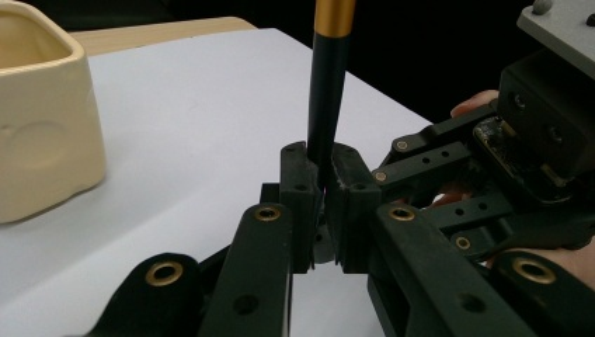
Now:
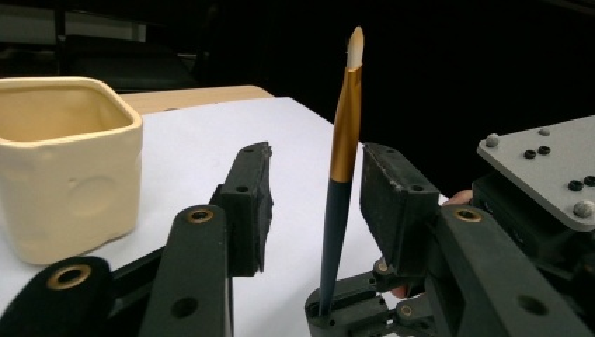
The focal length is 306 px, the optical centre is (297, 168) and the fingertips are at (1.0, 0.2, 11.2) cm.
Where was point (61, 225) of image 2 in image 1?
[10, 179]
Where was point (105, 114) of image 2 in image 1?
[43, 46]
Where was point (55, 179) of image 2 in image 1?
out of view
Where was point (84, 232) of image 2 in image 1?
[44, 186]
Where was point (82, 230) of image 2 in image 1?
[39, 184]
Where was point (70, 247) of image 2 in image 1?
[32, 203]
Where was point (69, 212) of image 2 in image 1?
[15, 165]
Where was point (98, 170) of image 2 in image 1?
[38, 114]
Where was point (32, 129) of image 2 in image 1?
out of view
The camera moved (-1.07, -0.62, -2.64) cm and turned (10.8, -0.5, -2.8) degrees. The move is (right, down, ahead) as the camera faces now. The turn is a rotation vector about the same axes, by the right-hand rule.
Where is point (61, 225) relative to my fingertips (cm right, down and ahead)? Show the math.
Match in image 1: (10, 179)
Lens distortion: small
With the camera's turn undone = (10, 179) rotated by (-10.8, 0.5, 2.8) degrees = (8, 223)
Shift in x = 8 - 61 = -53 px
Pixels from centre = 8 - 297 = -289 px
Depth = (focal length * move right - pixels from centre * move ahead) / shift = (306 * (-1.07) - (-289) * (-2.64)) / (-53) = (-327.42 - 762.96) / (-53) = -1090.38 / (-53) = 20.6 cm
Right of the camera: about -16.1 cm
Down from the camera: about 3.9 cm
From the fingertips = (right, down, depth) - fingertips = (-16.1, 3.9, 20.6) - (1.0, 0.2, 11.2) = (-17.1, 3.7, 9.4) cm
Between the fingers? no
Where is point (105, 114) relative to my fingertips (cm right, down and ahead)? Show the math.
Match in image 1: (43, 46)
Lens distortion: small
With the camera's turn undone = (43, 46) rotated by (-10.8, 0.5, 2.8) degrees = (66, 98)
Shift in x = 66 - 105 = -39 px
Pixels from centre = 66 - 297 = -231 px
Depth = (focal length * move right - pixels from centre * move ahead) / shift = (306 * (-1.07) - (-231) * (-2.64)) / (-39) = (-327.42 - 609.84) / (-39) = -937.26 / (-39) = 24.0 cm
Right of the camera: about -15.2 cm
Down from the camera: about -4.3 cm
From the fingertips = (right, down, depth) - fingertips = (-15.2, -4.3, 24.0) - (1.0, 0.2, 11.2) = (-16.2, -4.5, 12.8) cm
Between the fingers? no
